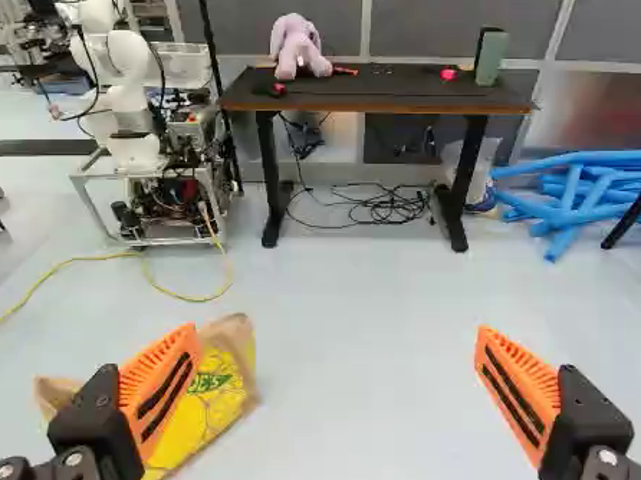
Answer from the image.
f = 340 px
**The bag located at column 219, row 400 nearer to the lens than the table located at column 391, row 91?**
yes

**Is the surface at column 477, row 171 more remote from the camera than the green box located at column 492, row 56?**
yes

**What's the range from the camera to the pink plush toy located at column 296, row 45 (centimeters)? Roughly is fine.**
139

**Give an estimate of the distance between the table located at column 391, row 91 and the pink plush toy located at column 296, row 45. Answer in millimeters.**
415

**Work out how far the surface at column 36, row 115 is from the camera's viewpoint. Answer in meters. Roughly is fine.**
3.19

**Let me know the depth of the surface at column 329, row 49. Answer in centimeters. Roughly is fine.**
170

